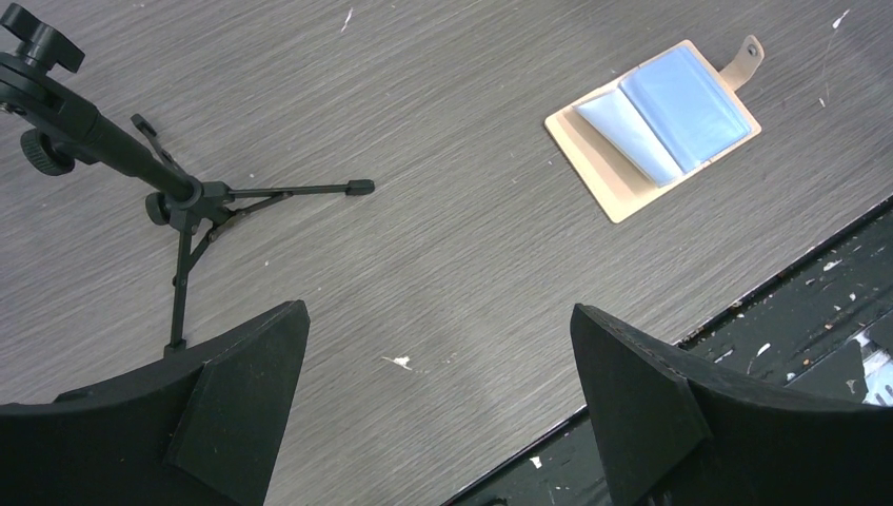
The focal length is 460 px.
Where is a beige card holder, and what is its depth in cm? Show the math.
Pixel: (624, 190)
Edge pixels: (578, 172), (761, 60)
Size in the image = √((761 - 578)² + (172 - 60)²) = 215 px
Real size ≈ 16.9 cm
Depth = focal length × real size / size in the image = 460 × 16.9 / 215 = 36.2 cm
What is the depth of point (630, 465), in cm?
10.2
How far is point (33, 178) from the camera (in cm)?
35.3
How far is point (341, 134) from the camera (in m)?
0.370
